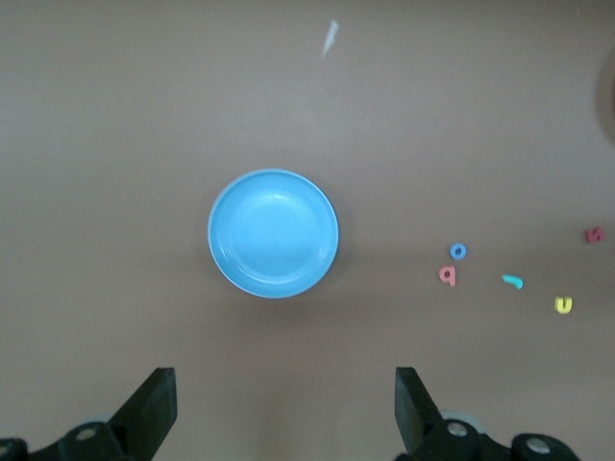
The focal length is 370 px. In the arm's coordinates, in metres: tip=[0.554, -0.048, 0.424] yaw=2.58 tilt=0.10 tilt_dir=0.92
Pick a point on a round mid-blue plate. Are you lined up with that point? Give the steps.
Round mid-blue plate: pixel (272, 230)
Going straight down, the gripper lands at: (306, 223)
Error right in the picture ≈ -0.054 m
Error up in the picture ≈ -0.009 m
Picture right, in the arm's axes = (cos(yaw), sin(yaw)) = (cos(2.58), sin(2.58)) = (-0.846, 0.533)
Picture up, in the arm's axes = (-sin(yaw), cos(yaw)) = (-0.533, -0.846)
Move = error right × picture right + error up × picture up = -0.054 × (-0.846, 0.533) + (-0.009) × (-0.533, -0.846) = (0.050, -0.021) m
New position = tip + move = (0.554, -0.048) + (0.050, -0.021) = (0.604, -0.069) m
Distance to move = √(0.050² + (-0.021)²) = 0.054 m
Lined up (within 0.02 m)? 0.054 ≥ 0.02, so no
